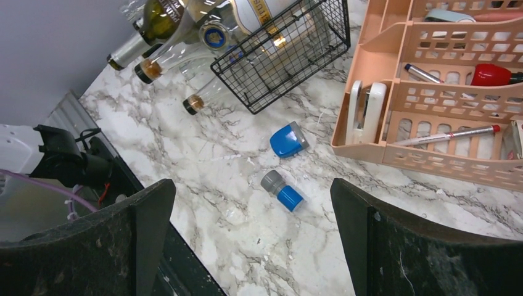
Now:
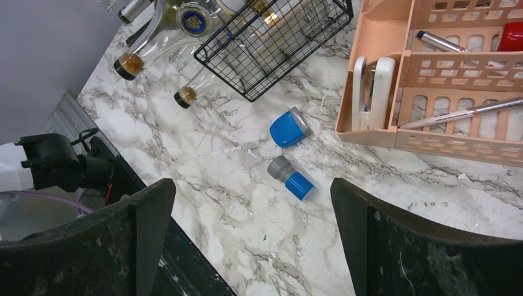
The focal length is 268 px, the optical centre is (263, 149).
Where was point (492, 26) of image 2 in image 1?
[466, 65]
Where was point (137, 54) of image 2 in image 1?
[157, 61]
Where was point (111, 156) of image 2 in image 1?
[110, 157]
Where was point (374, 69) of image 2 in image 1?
[368, 92]
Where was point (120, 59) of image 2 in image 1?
[141, 64]
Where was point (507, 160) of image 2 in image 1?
[477, 178]
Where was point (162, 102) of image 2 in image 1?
[167, 109]
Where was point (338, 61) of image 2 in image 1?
[335, 84]
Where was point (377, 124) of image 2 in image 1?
[369, 140]
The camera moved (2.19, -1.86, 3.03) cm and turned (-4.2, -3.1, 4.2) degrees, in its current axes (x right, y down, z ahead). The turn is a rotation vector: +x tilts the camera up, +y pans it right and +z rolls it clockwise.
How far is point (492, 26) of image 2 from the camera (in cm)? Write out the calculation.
In image 1: (466, 65)
Lens distortion: small
Corrected for the turn = (466, 65) rotated by (4.2, 3.1, -4.2) degrees = (488, 22)
Disparity in x = 488 - 492 = -4 px, too small to triangulate
Depth: about 31.0 cm
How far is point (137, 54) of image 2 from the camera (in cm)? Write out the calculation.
In image 1: (157, 61)
Lens distortion: small
Corrected for the turn = (157, 61) rotated by (4.2, 3.1, -4.2) degrees = (164, 48)
Disparity in x = 164 - 137 = 27 px
Pixels from centre = 164 - 263 = -99 px
Depth = (focal length * move right - pixels from centre * move ahead) / disparity = (268 * 2.19 - (-99) * 3.03) / 27 = (586.92 - (-299.97)) / 27 = 886.89 / 27 = 32.8 cm
